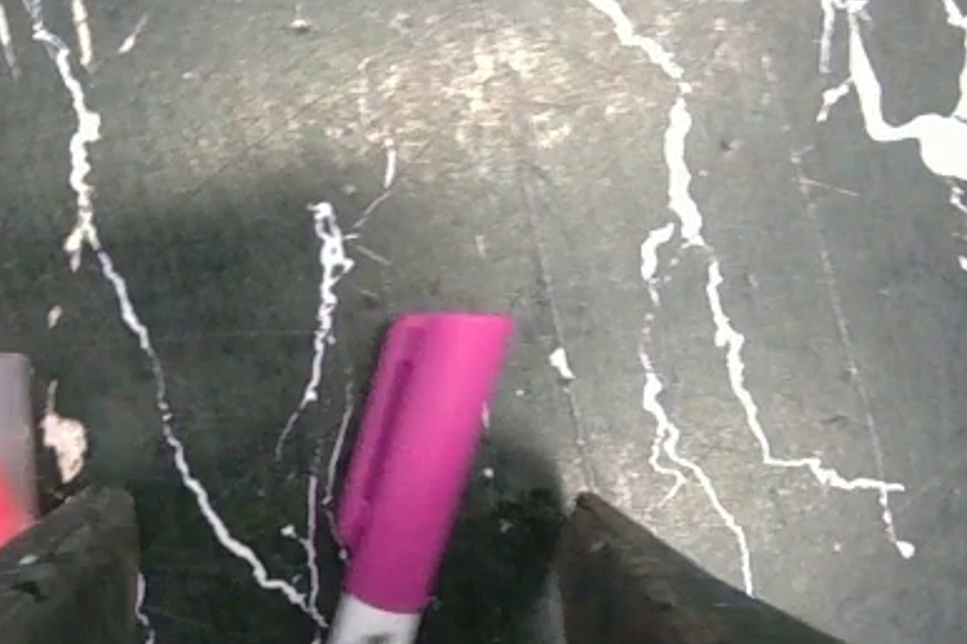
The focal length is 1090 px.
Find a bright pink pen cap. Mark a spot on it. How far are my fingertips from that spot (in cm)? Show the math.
Where the fingertips would meet: pixel (344, 515), depth ≈ 14.9 cm
Bright pink pen cap: pixel (444, 352), depth ≈ 13.7 cm
Forward = object depth - fingertip depth = 13.7 - 14.9 = -1.2 cm
Right of the fingertips ≈ 1.3 cm
Down from the fingertips ≈ -2.2 cm
Distance = √(forward² + right² + down²) = √((-1.2)² + 1.3² + (-2.2)²) = 2.8 cm
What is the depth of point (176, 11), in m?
0.142
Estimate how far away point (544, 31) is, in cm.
14.5
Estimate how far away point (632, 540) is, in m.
0.122
